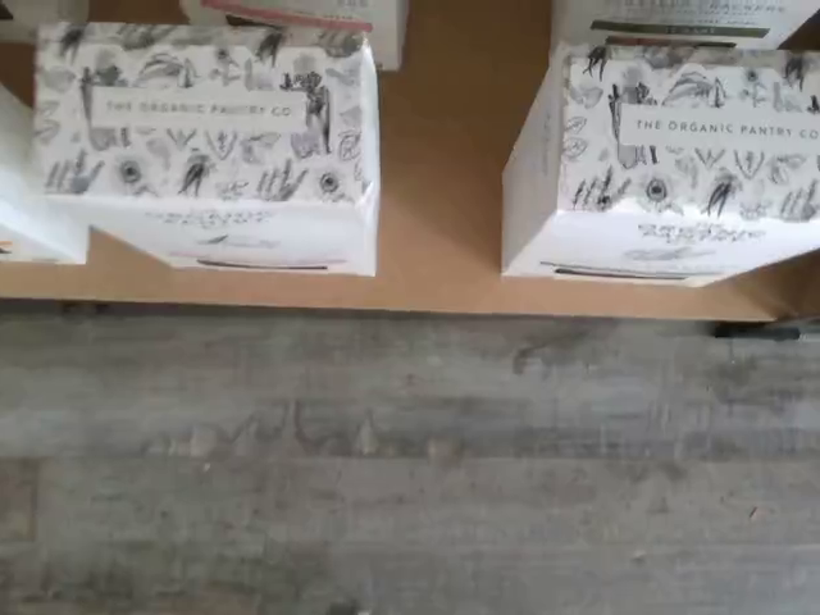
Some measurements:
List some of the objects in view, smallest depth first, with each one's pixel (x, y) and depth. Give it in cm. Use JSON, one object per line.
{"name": "white patterned cracker box", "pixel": [250, 149], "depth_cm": 27.9}
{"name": "white patterned cracker box", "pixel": [675, 165], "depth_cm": 28.0}
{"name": "white patterned cracker box", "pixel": [31, 229], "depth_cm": 38.8}

